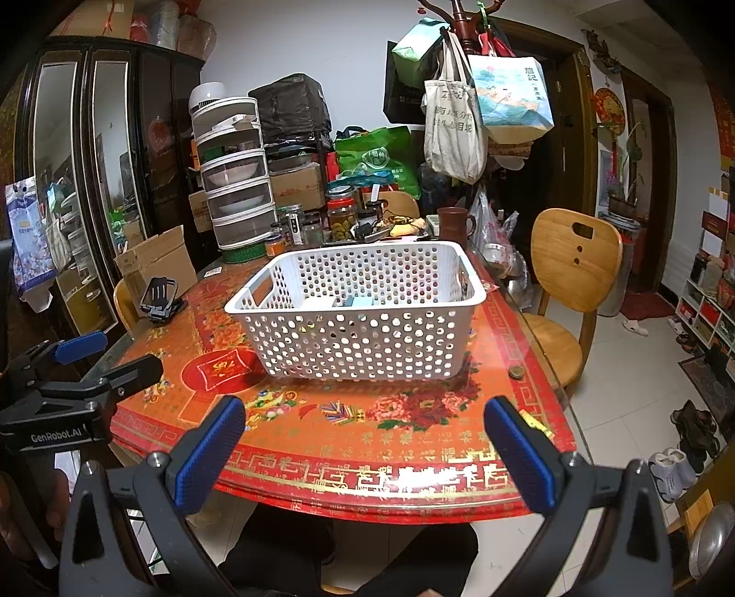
pixel column 291, row 81 depth: 97 cm
depth to pixel column 435, row 368: 33 cm
camera range to pixel column 329, row 418: 33 cm
pixel column 386, row 504 camera distance: 22 cm
